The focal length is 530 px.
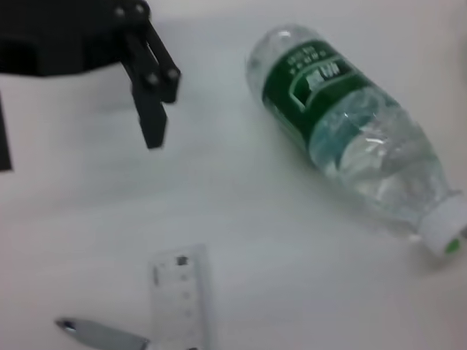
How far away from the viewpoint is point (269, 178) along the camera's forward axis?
348 mm

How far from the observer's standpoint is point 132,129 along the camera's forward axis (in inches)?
15.17

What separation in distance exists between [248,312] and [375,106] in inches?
5.32

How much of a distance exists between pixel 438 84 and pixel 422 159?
0.123 m

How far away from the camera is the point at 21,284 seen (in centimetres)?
31.6

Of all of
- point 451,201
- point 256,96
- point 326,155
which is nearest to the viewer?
point 451,201

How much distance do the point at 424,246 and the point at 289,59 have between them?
13.8cm

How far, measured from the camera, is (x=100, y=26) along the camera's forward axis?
255 millimetres

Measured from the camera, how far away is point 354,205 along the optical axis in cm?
32.9

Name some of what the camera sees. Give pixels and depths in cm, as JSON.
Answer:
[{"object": "ruler", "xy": [185, 314], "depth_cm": 28.7}, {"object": "pen", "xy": [141, 349], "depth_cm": 27.8}, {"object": "bottle", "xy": [352, 137], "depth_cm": 29.8}]

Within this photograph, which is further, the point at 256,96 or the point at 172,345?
the point at 256,96

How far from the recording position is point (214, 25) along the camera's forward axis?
1.476 feet

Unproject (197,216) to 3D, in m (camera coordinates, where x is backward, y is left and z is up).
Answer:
(-0.335, 0.022, -0.026)

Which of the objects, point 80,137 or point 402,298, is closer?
point 402,298

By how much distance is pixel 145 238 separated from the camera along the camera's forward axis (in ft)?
1.074

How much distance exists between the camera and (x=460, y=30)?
41.8 centimetres

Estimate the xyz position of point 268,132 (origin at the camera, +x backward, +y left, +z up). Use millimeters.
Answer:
(-372, -24, 29)

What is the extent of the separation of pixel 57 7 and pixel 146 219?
0.136 m
